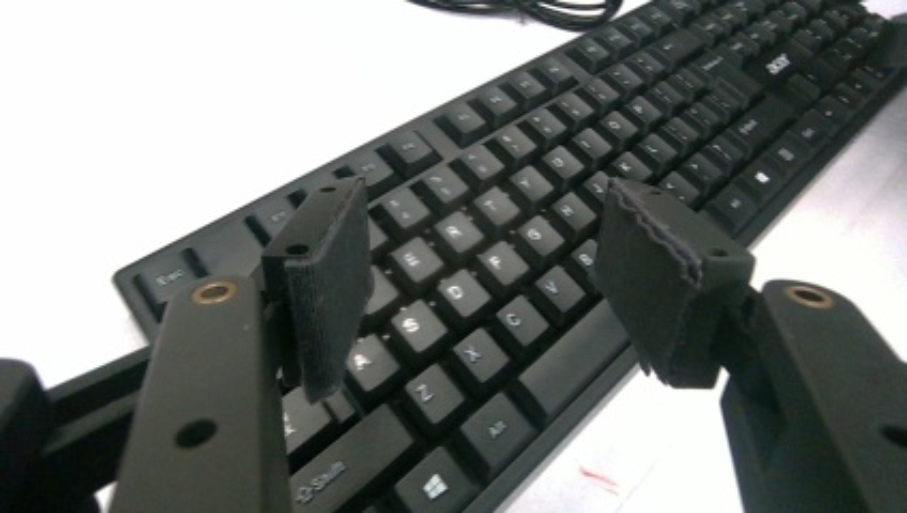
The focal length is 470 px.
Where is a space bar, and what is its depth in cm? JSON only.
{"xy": [555, 379], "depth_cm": 14.6}
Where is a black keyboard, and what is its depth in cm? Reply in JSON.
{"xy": [706, 99], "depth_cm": 22.4}
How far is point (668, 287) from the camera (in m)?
0.084
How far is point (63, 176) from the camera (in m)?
0.177
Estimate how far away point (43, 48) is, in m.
0.209
